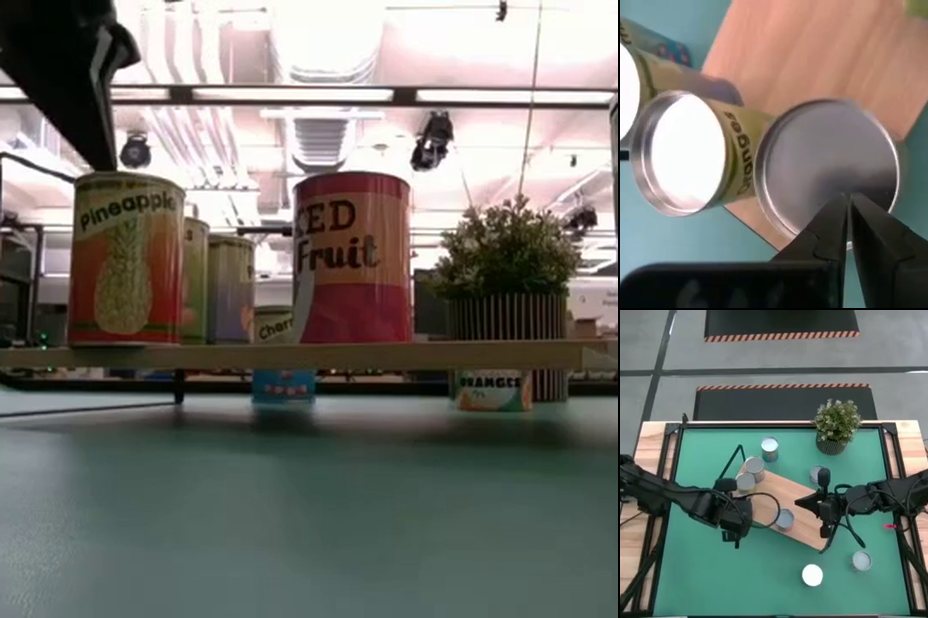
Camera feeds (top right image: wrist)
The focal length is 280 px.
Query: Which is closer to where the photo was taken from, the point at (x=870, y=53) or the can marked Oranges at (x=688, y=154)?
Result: The can marked Oranges at (x=688, y=154).
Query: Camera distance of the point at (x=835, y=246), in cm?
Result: ~6.3 cm.
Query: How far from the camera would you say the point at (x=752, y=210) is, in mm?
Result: ~254 mm.
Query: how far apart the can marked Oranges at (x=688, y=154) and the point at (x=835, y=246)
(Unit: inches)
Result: ~4.5 in.
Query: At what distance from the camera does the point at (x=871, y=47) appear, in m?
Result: ~0.201 m.
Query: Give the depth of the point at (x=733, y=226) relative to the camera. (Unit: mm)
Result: ~317 mm.
